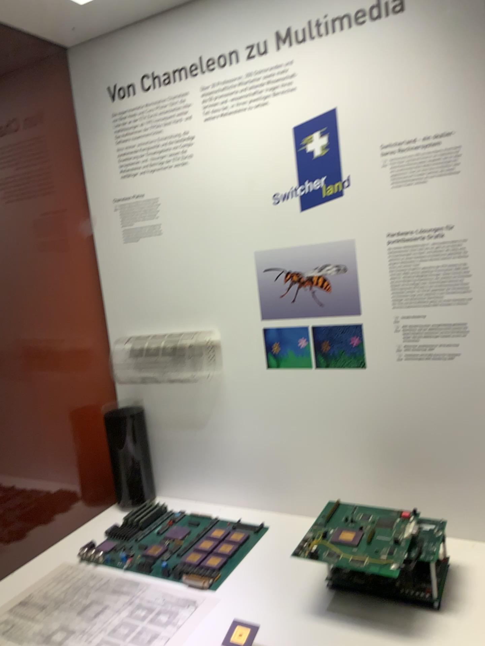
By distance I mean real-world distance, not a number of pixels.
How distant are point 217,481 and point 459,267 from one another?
0.83 metres

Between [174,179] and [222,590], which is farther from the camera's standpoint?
[174,179]

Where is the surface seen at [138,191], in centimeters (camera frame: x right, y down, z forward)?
(-23, -28, 119)

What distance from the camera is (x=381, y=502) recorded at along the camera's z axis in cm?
88

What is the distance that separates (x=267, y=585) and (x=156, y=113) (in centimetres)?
95

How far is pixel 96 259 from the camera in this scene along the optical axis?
1.31 meters

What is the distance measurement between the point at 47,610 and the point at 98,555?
16 cm

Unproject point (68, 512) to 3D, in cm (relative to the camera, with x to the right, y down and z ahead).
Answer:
(-49, 55, 151)

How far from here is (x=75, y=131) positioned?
4.25 feet

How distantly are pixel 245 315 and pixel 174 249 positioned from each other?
10.2 inches

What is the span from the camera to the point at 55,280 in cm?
141

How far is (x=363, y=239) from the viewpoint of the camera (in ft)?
2.05

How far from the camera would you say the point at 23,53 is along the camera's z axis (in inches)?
51.4

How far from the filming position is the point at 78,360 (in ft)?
4.62

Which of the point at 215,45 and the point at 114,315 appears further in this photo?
the point at 114,315

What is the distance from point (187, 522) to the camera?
3.76 feet

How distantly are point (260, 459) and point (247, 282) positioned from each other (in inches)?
15.2

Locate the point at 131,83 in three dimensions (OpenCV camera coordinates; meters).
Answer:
(-0.24, -0.51, 1.17)

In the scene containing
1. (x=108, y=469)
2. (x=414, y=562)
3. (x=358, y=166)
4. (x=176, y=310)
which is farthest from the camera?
(x=108, y=469)

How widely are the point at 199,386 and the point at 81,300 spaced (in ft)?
1.53

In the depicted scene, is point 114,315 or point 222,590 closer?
point 222,590

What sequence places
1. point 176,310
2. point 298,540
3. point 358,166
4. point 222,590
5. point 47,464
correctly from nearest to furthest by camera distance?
point 358,166, point 222,590, point 298,540, point 176,310, point 47,464

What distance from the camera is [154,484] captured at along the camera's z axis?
4.38 feet
